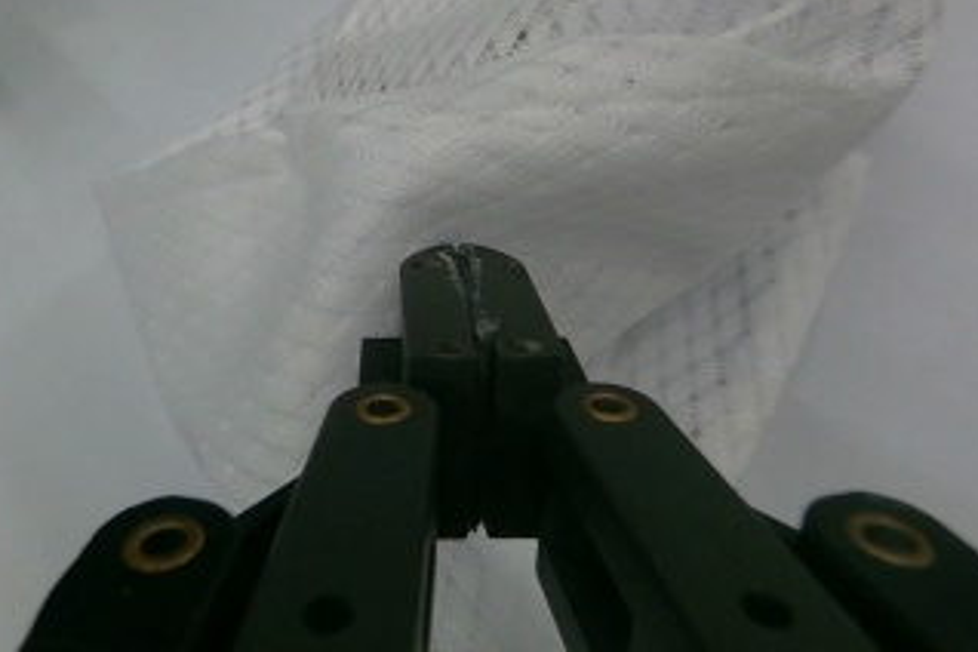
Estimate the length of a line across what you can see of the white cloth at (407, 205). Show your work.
True size ≈ 20.2 cm
Edges: (108, 224), (863, 177)
Size in pixels = √((863 - 108)² + (224 - 177)²) = 756 px
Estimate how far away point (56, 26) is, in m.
0.251
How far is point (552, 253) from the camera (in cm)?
14.3
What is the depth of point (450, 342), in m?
0.081
